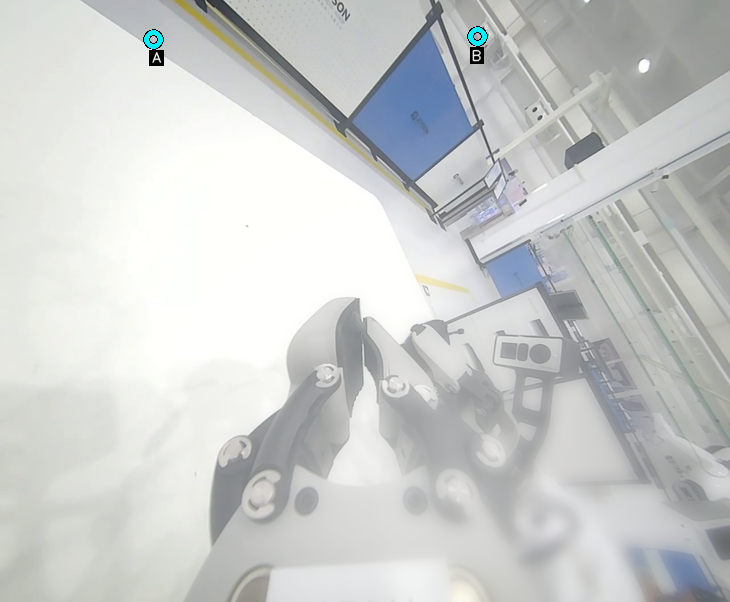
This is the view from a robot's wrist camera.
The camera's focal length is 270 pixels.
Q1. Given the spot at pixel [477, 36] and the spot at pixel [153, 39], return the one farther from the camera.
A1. I'd go with the spot at pixel [477, 36].

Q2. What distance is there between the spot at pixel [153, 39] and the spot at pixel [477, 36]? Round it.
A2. That's roughly 4.8 m.

